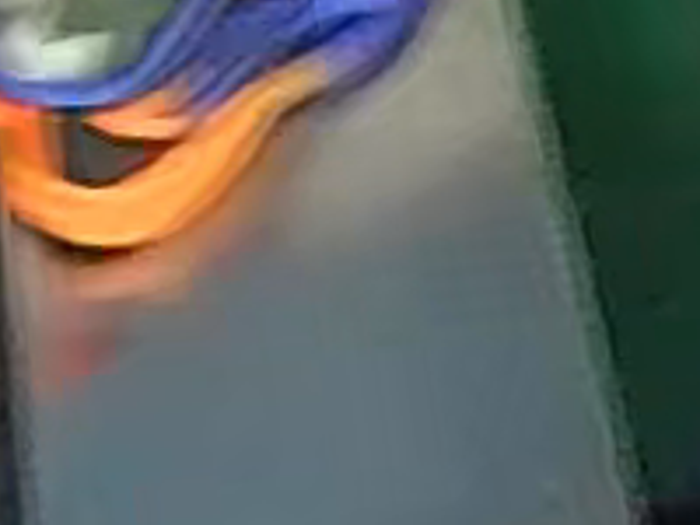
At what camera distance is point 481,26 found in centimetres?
108.6

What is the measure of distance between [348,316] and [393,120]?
4.78 inches

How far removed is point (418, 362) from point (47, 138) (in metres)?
0.37

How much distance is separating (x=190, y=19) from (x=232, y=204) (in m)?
0.11

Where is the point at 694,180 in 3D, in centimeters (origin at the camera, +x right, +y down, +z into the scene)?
(19.1, -4.6, 120.5)

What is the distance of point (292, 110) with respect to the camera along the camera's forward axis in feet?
3.18

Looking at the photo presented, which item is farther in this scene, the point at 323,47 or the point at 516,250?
the point at 516,250

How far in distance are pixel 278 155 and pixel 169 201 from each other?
0.06 metres

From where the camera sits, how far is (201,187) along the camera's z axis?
938 mm

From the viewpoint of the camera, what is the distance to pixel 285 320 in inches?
47.13

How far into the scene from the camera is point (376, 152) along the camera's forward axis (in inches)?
44.91

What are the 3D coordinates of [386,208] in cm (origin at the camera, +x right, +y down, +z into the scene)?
(1.9, -2.9, 115.2)

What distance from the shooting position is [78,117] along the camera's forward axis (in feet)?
2.87

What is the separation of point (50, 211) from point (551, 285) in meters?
0.32

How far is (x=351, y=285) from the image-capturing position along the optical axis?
117.6 centimetres

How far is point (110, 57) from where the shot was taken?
87.2 cm

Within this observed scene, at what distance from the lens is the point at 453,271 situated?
1162 mm

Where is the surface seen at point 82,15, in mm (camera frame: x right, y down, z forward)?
(-107, -98, 871)

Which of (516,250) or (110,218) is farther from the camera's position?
(516,250)

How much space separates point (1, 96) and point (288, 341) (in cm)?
38.0
